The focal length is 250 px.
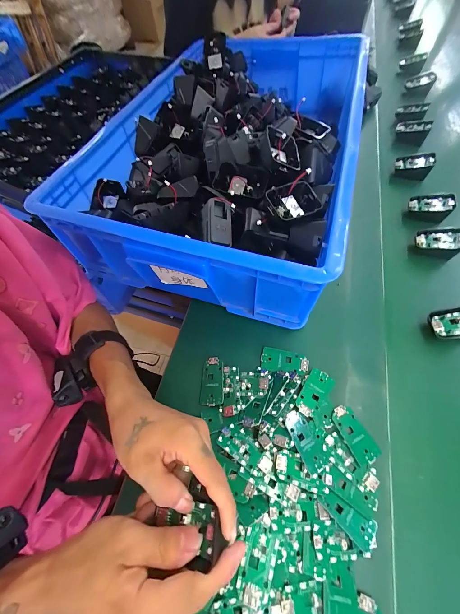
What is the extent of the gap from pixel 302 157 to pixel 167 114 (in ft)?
1.000

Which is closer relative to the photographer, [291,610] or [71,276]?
[291,610]

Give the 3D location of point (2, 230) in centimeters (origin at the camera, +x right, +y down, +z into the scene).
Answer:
(-20.1, -6.8, 22.4)

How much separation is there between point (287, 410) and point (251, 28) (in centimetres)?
109.3

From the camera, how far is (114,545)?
18.7cm

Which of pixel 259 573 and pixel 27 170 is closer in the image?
pixel 259 573

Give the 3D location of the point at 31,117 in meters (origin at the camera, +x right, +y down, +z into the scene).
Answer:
(-0.538, -0.512, 0.688)

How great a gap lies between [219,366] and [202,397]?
0.154 ft

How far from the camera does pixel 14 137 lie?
2.112 feet

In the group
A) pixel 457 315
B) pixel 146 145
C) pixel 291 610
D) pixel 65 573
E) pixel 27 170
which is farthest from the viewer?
pixel 27 170

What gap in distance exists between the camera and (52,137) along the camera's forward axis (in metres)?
0.662

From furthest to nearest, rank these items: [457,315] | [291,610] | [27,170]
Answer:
[27,170] > [457,315] > [291,610]

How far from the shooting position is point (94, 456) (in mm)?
387

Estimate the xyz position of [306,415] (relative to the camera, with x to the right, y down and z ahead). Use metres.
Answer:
(0.092, 0.130, 0.306)

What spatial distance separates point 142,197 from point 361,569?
499 mm

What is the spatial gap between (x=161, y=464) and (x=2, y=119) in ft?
3.053

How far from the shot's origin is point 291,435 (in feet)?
0.957

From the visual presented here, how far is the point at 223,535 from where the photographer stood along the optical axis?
0.631 feet

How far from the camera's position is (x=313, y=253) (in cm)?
30.8

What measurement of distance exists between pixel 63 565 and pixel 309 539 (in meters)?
0.217

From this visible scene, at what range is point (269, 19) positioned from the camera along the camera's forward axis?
0.775 metres

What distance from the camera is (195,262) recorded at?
292 millimetres
